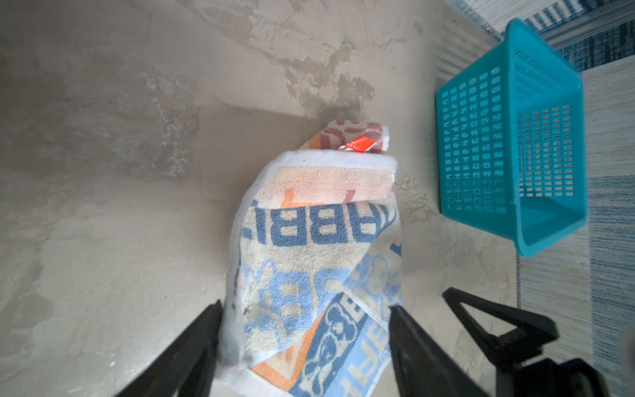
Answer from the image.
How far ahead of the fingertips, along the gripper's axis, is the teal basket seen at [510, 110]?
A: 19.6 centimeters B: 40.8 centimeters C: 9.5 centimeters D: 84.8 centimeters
A
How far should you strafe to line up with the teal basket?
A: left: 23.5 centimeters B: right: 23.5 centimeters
B
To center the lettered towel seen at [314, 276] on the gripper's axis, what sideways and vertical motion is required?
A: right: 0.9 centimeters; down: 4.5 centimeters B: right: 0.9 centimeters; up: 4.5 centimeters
A
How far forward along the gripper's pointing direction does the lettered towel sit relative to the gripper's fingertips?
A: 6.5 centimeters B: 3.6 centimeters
A
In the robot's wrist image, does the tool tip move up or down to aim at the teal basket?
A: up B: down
A
